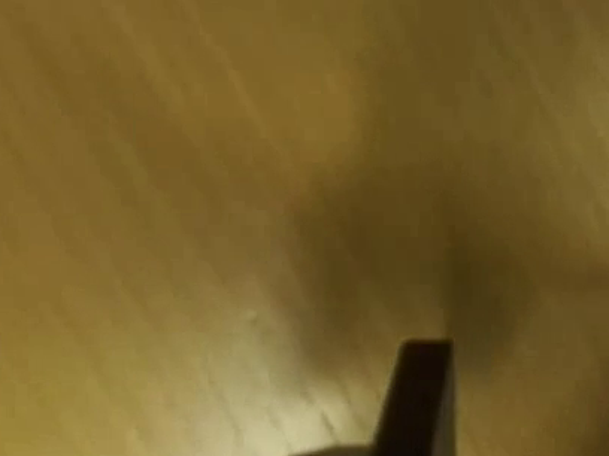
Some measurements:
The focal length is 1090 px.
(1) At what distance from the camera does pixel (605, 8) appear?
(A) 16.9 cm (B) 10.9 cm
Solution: (A)
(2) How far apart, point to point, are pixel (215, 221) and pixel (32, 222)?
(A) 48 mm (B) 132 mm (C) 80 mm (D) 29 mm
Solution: (D)
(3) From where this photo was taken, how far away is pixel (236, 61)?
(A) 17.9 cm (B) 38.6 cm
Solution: (A)
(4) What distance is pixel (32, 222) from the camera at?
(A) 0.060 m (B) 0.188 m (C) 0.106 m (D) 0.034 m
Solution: (B)
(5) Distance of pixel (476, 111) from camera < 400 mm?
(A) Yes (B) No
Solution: (A)
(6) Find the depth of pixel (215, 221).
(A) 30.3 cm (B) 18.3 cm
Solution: (B)
